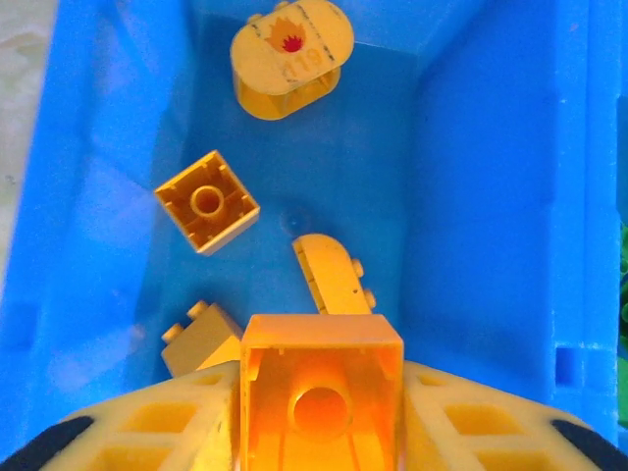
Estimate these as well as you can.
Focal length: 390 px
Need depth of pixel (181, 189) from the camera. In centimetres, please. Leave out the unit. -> 16.5
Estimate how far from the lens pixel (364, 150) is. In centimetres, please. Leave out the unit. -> 22.0
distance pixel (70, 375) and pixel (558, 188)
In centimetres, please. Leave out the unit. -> 14.9
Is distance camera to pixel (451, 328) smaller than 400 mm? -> yes
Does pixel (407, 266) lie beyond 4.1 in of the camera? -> yes
